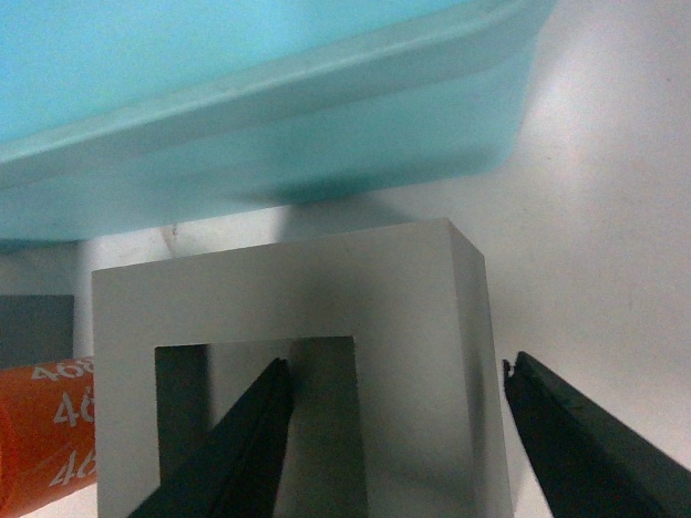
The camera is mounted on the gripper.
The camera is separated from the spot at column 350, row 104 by 0.087 m.
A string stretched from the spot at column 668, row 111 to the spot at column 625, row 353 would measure 0.080 m.
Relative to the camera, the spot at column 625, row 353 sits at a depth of 0.143 m.
